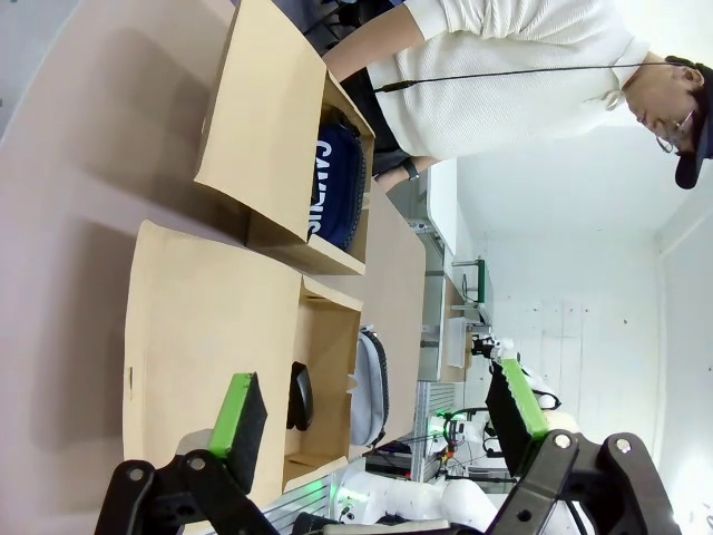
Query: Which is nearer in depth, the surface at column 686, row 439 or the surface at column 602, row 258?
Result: It looks like the surface at column 686, row 439 is nearer.
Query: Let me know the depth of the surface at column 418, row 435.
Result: It's roughly 1.96 m from the lens.
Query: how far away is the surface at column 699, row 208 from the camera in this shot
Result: Maybe 2.28 m.
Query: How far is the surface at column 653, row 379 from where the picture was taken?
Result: 2.63 m from the camera.
